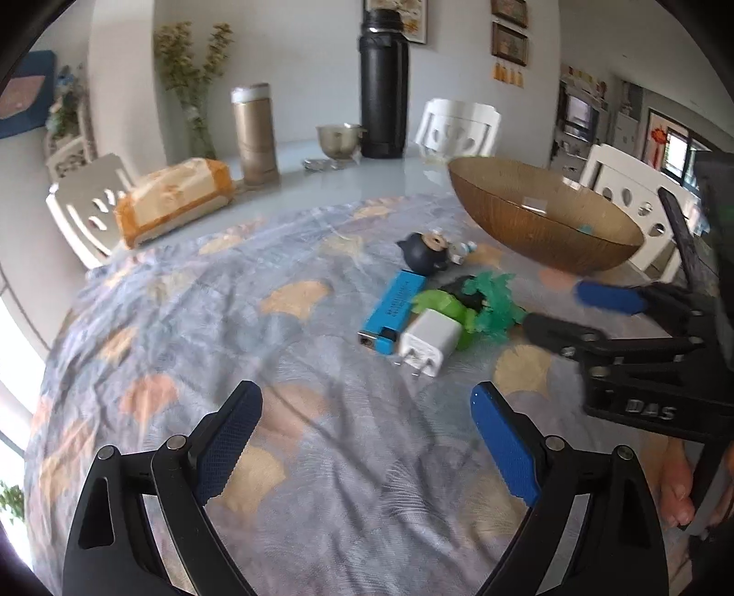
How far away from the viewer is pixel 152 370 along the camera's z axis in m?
0.16

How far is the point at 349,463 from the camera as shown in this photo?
0.421ft

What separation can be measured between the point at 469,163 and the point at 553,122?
1.55 meters

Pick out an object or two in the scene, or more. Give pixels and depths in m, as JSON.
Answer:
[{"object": "white charger plug", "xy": [429, 342], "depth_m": 0.156}, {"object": "green toy", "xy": [486, 305], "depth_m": 0.175}, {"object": "blue lighter", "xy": [392, 310], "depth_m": 0.197}, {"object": "black-haired figurine", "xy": [425, 252], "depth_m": 0.223}]

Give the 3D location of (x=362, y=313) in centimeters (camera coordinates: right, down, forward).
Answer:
(-0.1, 0.5, 21.2)

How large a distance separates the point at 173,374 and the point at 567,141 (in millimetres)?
4558

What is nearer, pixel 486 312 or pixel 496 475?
pixel 496 475

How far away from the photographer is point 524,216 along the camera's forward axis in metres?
0.20

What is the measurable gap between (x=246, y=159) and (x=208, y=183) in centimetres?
10.5

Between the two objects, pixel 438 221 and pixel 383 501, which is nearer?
pixel 383 501

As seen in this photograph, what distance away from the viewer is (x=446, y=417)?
0.483ft

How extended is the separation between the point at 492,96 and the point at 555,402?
56.13 inches

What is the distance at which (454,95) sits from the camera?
36.43 inches

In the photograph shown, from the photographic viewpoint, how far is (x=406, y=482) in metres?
0.12

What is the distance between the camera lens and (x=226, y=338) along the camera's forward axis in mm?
190

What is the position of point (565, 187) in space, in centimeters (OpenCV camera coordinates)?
(30.7, -18.1, 32.1)

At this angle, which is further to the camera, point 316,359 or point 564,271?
point 564,271

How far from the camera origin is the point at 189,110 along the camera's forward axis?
59.5 centimetres
